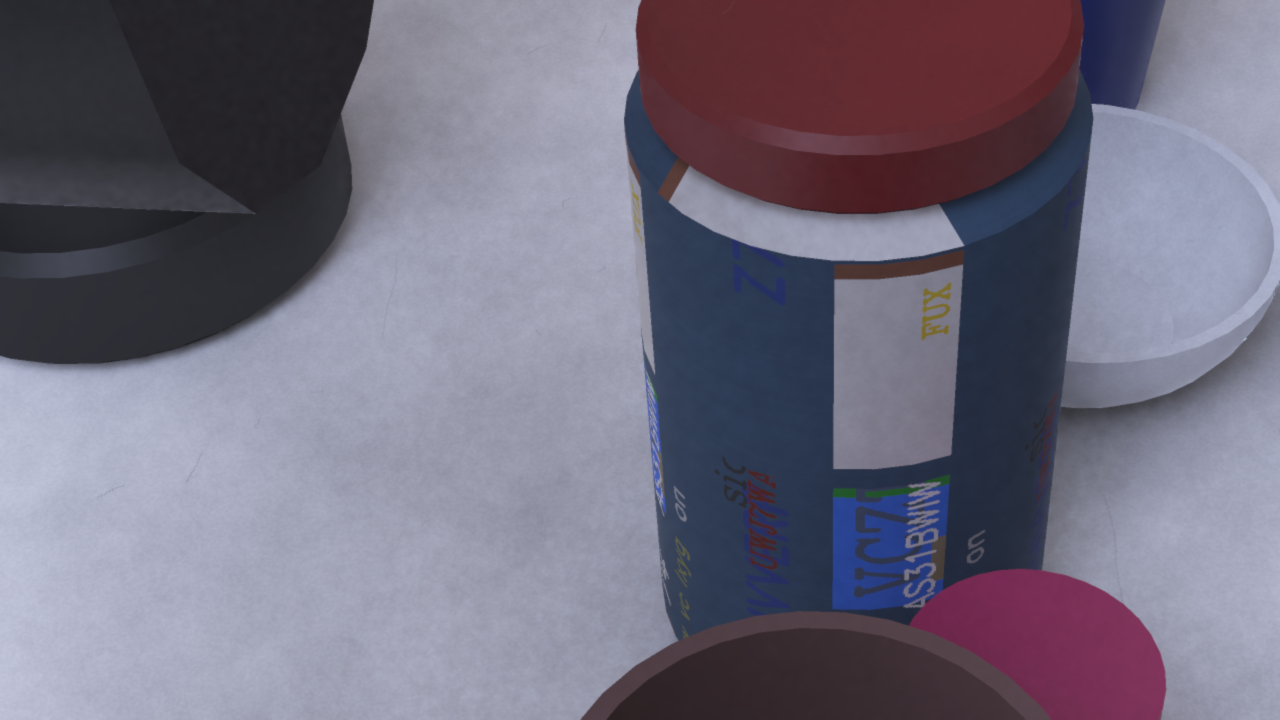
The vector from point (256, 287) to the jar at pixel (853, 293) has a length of 21.4 centimeters.
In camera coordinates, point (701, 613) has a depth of 39.7 centimeters.
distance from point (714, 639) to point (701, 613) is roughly 10.8 centimeters
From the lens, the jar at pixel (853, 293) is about 32.0 centimeters away.
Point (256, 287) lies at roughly 49.5 centimeters from the camera.
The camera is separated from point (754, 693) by 29.7 centimeters.
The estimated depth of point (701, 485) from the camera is 36.9 centimeters.
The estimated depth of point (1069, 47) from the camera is 31.9 centimeters.
